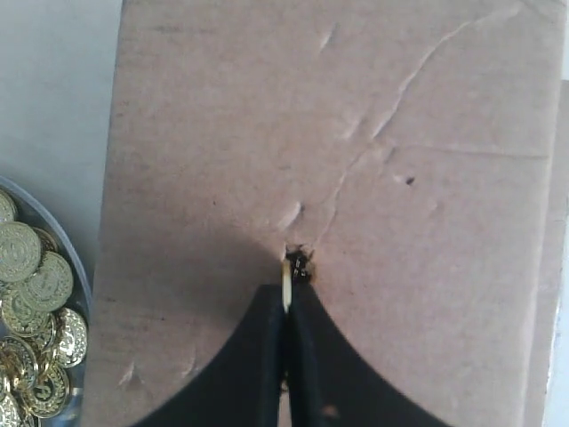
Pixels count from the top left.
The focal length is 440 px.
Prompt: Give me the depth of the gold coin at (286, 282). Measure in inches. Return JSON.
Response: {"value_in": 4.8}

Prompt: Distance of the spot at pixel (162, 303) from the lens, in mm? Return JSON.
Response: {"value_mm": 141}

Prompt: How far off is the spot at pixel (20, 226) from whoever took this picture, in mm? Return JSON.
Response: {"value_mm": 256}

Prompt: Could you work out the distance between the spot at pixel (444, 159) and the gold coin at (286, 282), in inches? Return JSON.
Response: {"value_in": 2.3}

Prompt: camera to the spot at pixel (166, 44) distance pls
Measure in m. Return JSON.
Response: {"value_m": 0.141}

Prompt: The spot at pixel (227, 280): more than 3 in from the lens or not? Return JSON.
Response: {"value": true}

